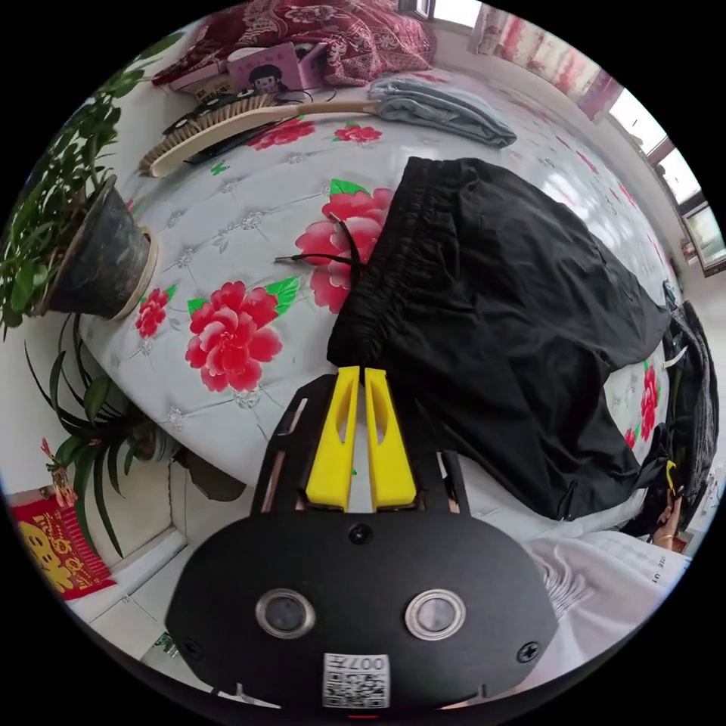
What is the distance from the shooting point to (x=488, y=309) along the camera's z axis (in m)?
0.209

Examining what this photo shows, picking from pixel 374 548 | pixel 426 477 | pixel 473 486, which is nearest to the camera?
pixel 374 548

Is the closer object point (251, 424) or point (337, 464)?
point (337, 464)

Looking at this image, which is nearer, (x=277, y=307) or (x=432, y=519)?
(x=432, y=519)

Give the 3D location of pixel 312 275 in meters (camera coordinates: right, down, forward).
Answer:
(-0.055, -0.097, 0.208)

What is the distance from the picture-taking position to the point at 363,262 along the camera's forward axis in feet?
0.682

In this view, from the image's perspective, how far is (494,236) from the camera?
210mm

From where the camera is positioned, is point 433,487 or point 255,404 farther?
point 255,404

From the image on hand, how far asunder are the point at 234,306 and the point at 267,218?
12.1 cm

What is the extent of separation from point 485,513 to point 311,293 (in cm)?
31.2

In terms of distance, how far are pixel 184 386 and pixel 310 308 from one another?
0.575ft

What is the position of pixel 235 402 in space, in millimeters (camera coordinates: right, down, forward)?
(-133, 36, 194)

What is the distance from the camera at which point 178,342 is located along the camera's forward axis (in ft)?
0.652

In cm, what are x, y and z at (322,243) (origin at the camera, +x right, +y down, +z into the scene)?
(-4.7, -13.8, 21.0)

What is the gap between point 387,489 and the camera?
0.062m

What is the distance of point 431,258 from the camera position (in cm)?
21.2

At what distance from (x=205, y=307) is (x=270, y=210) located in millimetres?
147

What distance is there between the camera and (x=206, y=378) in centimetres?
19.5

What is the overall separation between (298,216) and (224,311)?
0.142m

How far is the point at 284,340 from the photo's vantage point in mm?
203

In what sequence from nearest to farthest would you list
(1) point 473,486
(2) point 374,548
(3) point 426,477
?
(2) point 374,548, (3) point 426,477, (1) point 473,486

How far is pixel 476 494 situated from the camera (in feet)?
0.619

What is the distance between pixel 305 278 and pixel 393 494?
0.212 m
